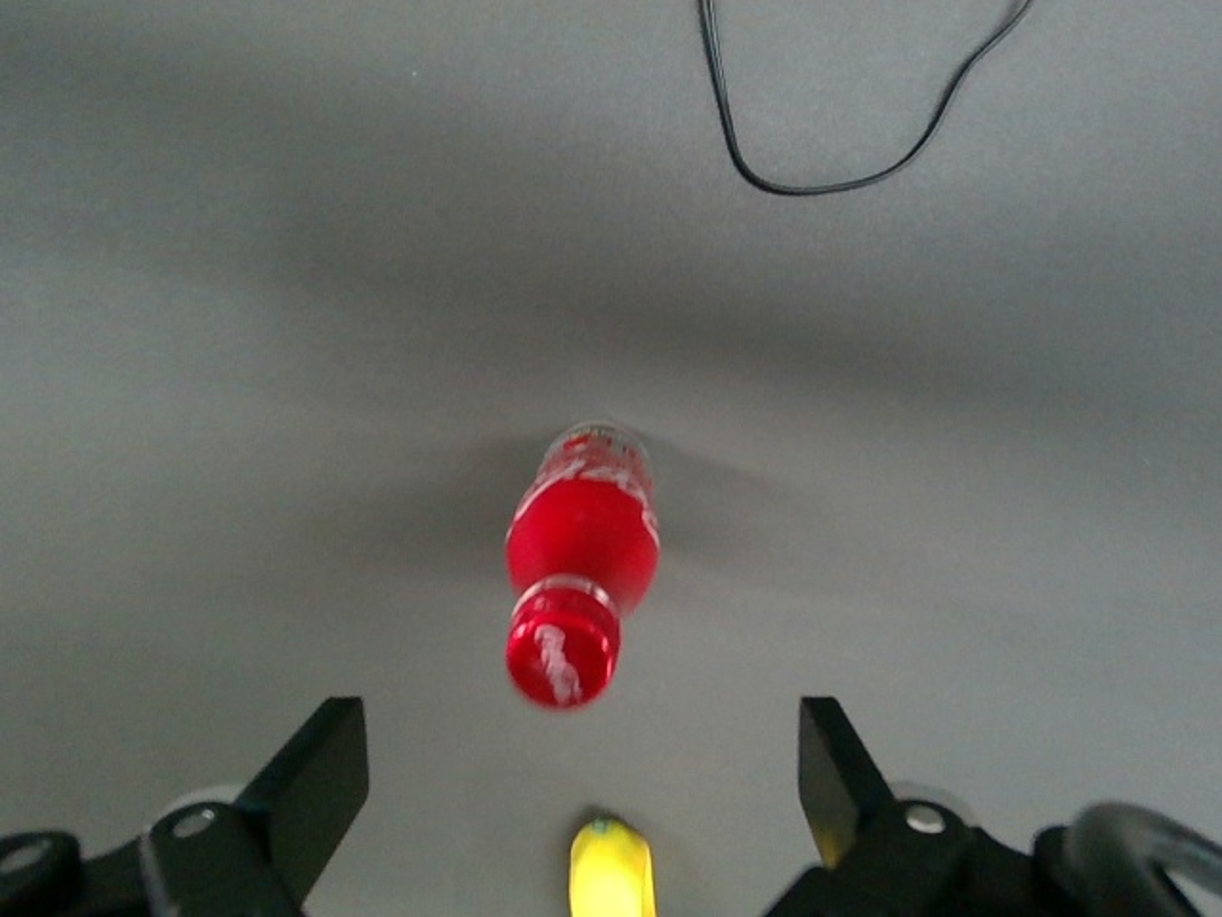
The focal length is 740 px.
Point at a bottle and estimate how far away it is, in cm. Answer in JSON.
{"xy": [583, 543], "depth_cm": 22.1}
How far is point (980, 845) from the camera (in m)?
0.097
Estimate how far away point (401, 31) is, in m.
0.311
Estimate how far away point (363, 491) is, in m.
0.354
